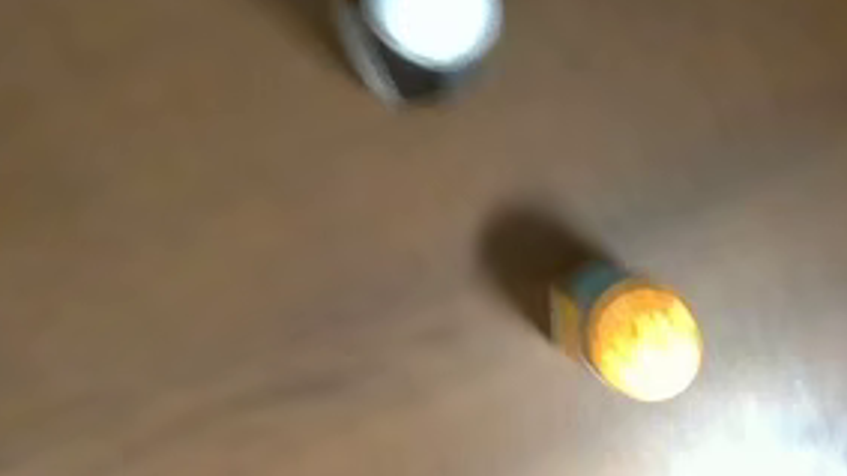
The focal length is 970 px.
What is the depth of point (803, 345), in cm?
40.0
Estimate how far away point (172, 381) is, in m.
0.37
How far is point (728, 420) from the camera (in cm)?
39.9
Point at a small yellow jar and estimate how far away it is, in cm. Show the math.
Pixel: (627, 327)
Edges: (565, 279), (693, 379)
Size in pixels = √((693 − 565)² + (379 − 279)²) = 162 px
Actual size ≈ 6.0 cm
Depth = focal length × actual size ÷ size in pixels = 970 × 6.0 ÷ 162 = 35.9 cm
